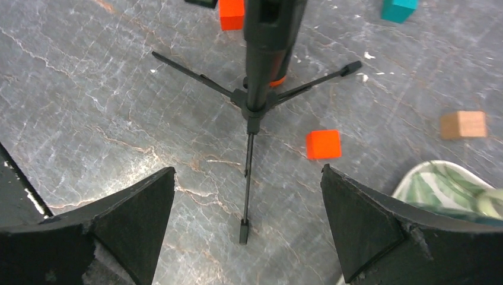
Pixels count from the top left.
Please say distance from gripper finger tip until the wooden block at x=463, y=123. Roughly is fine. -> 0.23 m
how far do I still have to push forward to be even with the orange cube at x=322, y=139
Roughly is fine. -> 0.07 m
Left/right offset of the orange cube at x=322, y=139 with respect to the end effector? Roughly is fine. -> 0.07 m right
